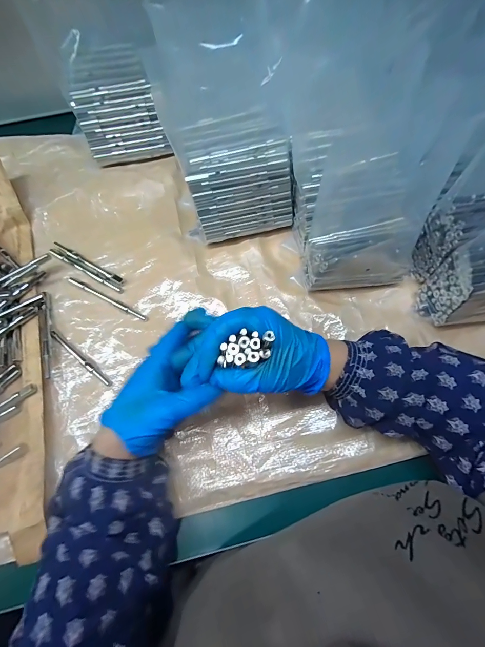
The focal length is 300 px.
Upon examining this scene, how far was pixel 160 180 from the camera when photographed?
1.374ft

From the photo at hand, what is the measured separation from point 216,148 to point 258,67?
11.0 centimetres

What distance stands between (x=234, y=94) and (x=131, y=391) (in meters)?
0.355

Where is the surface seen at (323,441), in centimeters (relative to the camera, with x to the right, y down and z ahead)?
(8.5, 12.4, 31.8)

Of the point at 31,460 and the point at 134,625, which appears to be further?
the point at 31,460

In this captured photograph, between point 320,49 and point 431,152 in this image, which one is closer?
point 431,152

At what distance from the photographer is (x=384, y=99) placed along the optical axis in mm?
322

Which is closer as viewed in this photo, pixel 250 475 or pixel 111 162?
pixel 250 475

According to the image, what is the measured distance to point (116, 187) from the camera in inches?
16.32

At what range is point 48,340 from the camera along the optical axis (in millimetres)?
355

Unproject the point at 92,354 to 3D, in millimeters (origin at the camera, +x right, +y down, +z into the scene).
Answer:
(-179, 36, 359)

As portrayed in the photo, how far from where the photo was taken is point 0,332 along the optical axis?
1.139ft

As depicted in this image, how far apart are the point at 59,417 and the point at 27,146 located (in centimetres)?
39.3

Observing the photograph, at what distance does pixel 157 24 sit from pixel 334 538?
515 millimetres

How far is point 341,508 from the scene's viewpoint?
266mm

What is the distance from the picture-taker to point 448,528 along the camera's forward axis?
0.725 feet

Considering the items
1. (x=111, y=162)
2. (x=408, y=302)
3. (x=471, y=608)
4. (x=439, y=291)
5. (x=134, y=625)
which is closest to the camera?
(x=471, y=608)

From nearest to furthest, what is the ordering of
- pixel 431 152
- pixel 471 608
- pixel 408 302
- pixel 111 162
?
pixel 471 608 < pixel 431 152 < pixel 408 302 < pixel 111 162

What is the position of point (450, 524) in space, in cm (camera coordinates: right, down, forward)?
(15.3, 14.8, 22.2)

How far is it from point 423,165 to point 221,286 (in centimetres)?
25.0

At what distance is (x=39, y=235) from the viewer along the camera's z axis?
40.4cm

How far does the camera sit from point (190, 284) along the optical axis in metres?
0.373

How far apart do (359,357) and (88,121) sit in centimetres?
43.7
